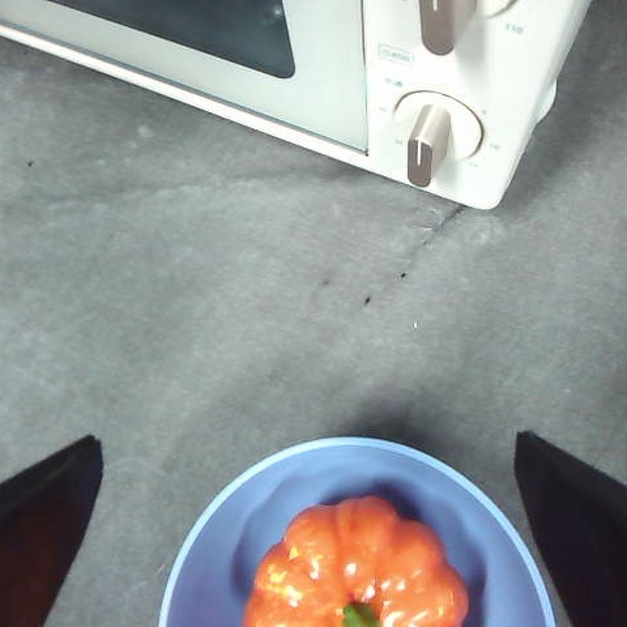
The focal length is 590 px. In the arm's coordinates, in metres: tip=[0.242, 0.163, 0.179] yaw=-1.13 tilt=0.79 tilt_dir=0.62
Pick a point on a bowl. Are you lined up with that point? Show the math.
Bowl: pixel (429, 477)
Going straight down, the gripper lands at: (356, 501)
Gap right in the image ≈ 0.027 m
Gap up in the image ≈ 0.010 m
Image right, in the arm's axes = (cos(yaw), sin(yaw)) = (cos(-1.13), sin(-1.13)) = (0.427, -0.904)
Image up, in the arm's axes = (-sin(yaw), cos(yaw)) = (0.904, 0.427)
Move = gap right · image right + gap up · image up = 0.027 · (0.427, -0.904) + 0.010 · (0.904, 0.427) = (0.021, -0.020) m
Target = tip + move = (0.242, 0.163) + (0.021, -0.020) = (0.263, 0.143) m
Length of the move = √(0.021² + (-0.020)²) = 0.029 m
Lined up (within 0.02 m)? 0.029 ≥ 0.02, so no
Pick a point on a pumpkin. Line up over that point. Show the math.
Pumpkin: pixel (357, 568)
Going straight down, the gripper lands at: (356, 501)
Gap right in the image ≈ 0.001 m
Gap up in the image ≈ -0.022 m
Image right, in the arm's axes = (cos(yaw), sin(yaw)) = (cos(-1.13), sin(-1.13)) = (0.427, -0.904)
Image up, in the arm's axes = (-sin(yaw), cos(yaw)) = (0.904, 0.427)
Move = gap right · image right + gap up · image up = 0.001 · (0.427, -0.904) + (-0.022) · (0.904, 0.427) = (-0.019, -0.010) m
Target = tip + move = (0.242, 0.163) + (-0.019, -0.010) = (0.223, 0.153) m
Length of the move = √((-0.019)² + (-0.010)²) = 0.021 m
Lined up before moving (within 0.02 m)? 0.021 ≥ 0.02, so no
